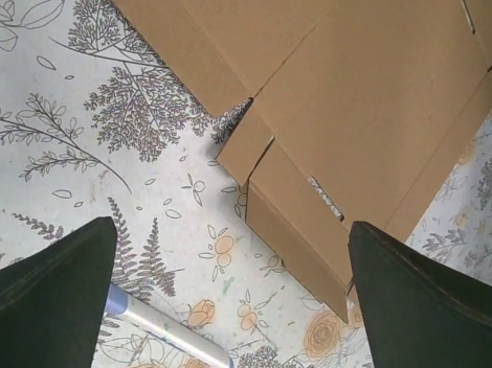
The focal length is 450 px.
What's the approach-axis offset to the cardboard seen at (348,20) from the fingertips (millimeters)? 178
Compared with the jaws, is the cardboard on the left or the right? right
